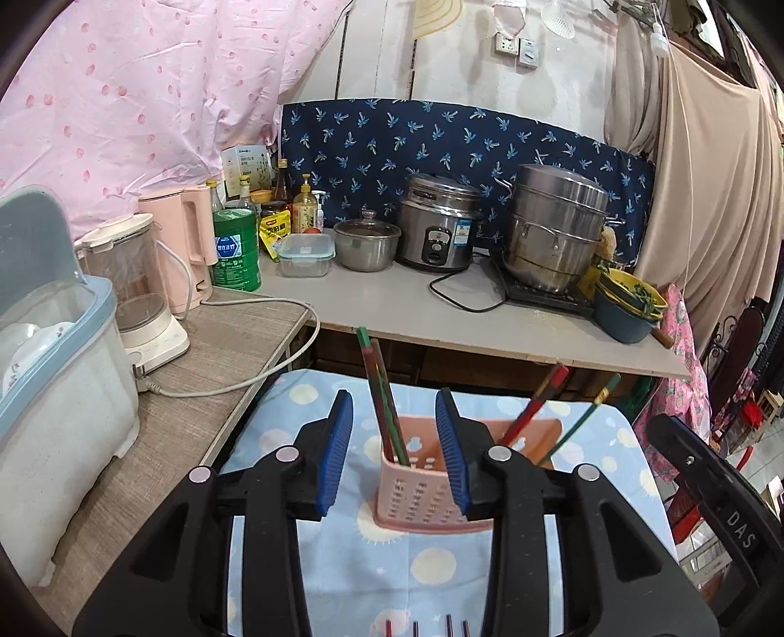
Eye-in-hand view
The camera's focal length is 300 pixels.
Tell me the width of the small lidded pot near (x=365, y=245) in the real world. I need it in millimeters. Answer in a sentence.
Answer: The real-world width of the small lidded pot near (x=365, y=245) is close to 171 millimeters.
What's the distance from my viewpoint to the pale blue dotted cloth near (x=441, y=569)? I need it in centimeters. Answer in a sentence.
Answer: Measured from the camera, the pale blue dotted cloth near (x=441, y=569) is 24.4 centimeters away.
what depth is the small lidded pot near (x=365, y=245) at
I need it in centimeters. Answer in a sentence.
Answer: Along the camera's viewing axis, the small lidded pot near (x=365, y=245) is 77.0 centimeters out.
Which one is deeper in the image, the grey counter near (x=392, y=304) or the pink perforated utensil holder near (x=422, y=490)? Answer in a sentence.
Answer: Ranking the pink perforated utensil holder near (x=422, y=490) and the grey counter near (x=392, y=304) by depth, the farther comes out as the grey counter.
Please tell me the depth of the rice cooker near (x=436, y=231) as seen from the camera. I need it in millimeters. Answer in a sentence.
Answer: The range from the camera to the rice cooker near (x=436, y=231) is 774 millimeters.
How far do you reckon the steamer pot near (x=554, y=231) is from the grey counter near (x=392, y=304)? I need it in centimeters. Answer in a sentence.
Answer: Taking depth into account, the steamer pot near (x=554, y=231) and the grey counter near (x=392, y=304) are 43.4 centimeters apart.
